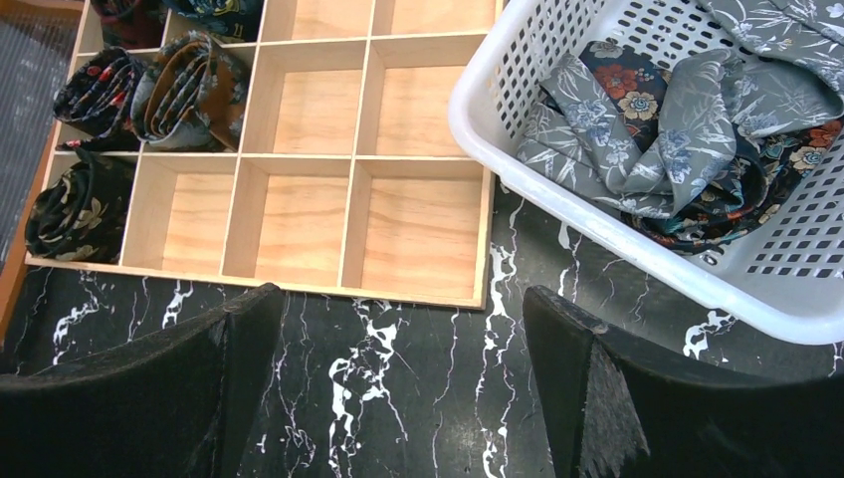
[request] Width across the fabric at 188,104, please.
[reply] 10.1 cm.
[request] What's the z-distance of the fabric at 188,104 from the camera?
[reply] 39.5 cm.
[request] Say the depth of the wooden tray.
[reply] 36.0 cm.
